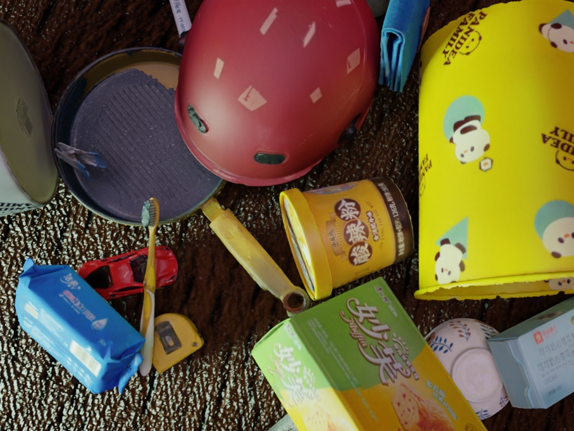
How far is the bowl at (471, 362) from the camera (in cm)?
63.2
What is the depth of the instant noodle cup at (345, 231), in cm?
61.5
